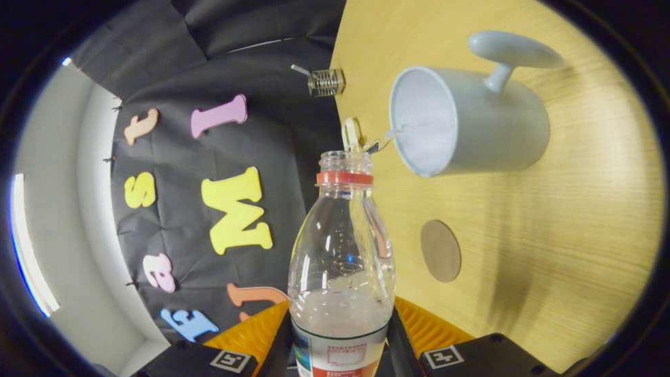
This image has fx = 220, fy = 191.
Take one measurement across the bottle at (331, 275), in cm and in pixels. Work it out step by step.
True size: about 5.4 cm
Edge pixels: (289, 275), (395, 275)
Size in pixels = 395 - 289 = 106 px
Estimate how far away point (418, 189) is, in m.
0.364
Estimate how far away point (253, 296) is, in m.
0.858
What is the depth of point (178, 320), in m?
0.864
